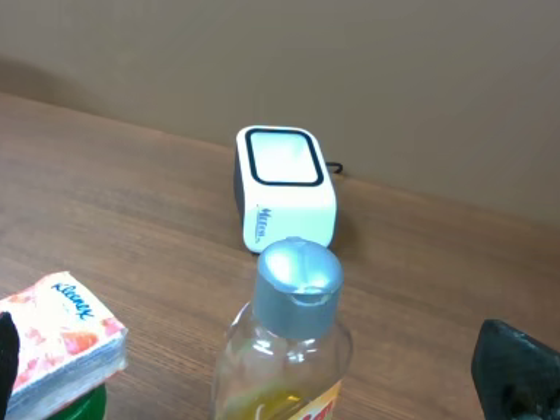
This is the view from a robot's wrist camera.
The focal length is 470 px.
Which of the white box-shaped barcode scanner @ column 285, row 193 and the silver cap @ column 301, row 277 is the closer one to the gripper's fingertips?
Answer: the silver cap
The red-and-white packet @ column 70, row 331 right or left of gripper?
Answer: left
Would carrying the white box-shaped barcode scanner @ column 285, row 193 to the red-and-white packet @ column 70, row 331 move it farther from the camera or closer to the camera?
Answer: closer
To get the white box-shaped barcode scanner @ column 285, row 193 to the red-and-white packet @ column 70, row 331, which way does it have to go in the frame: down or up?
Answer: down
